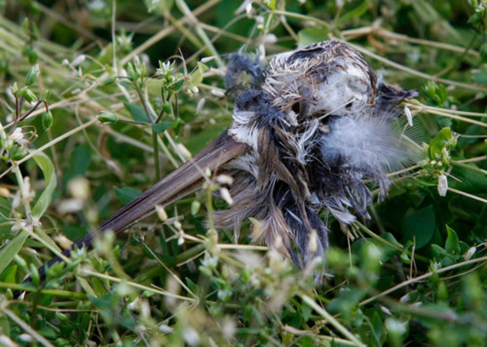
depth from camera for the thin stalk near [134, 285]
About 0.203 m.

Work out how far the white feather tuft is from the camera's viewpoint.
I'd estimate 0.217 m.

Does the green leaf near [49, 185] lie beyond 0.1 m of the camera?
yes

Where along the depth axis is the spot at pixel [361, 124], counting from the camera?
Close to 0.220 m.

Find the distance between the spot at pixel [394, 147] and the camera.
About 0.220 m.

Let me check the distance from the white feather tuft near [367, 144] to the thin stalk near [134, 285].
I get 0.068 m.

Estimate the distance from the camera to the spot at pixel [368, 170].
Close to 0.217 m.

